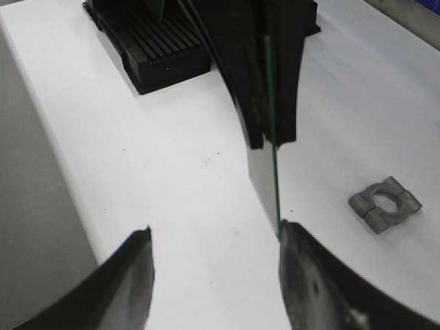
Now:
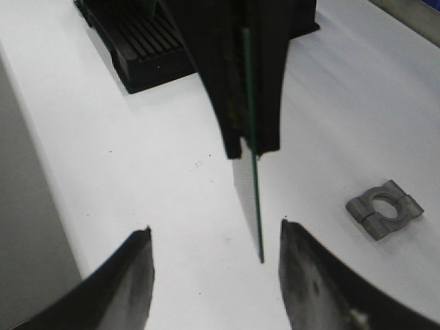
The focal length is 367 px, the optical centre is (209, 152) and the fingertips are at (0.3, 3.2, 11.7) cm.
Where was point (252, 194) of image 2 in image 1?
[272, 182]
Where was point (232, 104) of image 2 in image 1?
[255, 101]
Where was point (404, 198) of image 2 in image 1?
[403, 193]
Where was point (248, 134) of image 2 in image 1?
[269, 127]
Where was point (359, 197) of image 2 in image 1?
[361, 193]
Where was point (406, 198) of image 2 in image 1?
[405, 193]
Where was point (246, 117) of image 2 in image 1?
[268, 112]
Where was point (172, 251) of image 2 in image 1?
[184, 243]
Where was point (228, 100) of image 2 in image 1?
[252, 97]
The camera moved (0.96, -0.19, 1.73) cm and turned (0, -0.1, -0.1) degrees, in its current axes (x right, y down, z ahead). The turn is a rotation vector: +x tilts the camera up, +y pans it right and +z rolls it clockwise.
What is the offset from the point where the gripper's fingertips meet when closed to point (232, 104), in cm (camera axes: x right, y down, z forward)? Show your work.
Same point in image 1: (255, 101)
Lens distortion: small
Without the rotation = (255, 101) rotated by (0, 0.1, 0.1) degrees = (256, 101)
Shift in x = 256 - 232 = 24 px
Pixels from centre = 256 - 209 = 47 px
Depth = (focal length · move right - pixels from centre · move ahead) / shift = (367 · 0.96 - 47 · 1.73) / 24 = (352.32 - 81.31) / 24 = 271.01 / 24 = 11.3 cm
Right of the camera = (x - centre x) · depth / focal length = (232 - 209) · 11.3 / 367 = 0.7 cm
Down from the camera = (y - centre y) · depth / focal length = (104 - 152) · 11.3 / 367 = -1.5 cm
From the fingertips = (right, down, depth) - fingertips = (0.7, -1.5, 11.3) - (0.3, 3.2, 11.7) = (0.4, -4.7, -0.4) cm
Between the fingers? no
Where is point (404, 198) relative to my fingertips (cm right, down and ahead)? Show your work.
Same point in image 1: (403, 193)
Lens distortion: small
Without the rotation = (403, 193) rotated by (0, 0.1, 0.1) degrees = (404, 193)
Shift in y = 193 - 198 = -5 px, too small to triangulate
Depth ≈ 32.2 cm
Right of the camera ≈ 16.9 cm
Down from the camera ≈ 3.9 cm
From the fingertips = (right, down, depth) - fingertips = (16.9, 3.9, 32.2) - (0.3, 3.2, 11.7) = (16.6, 0.7, 20.5) cm
Between the fingers? no
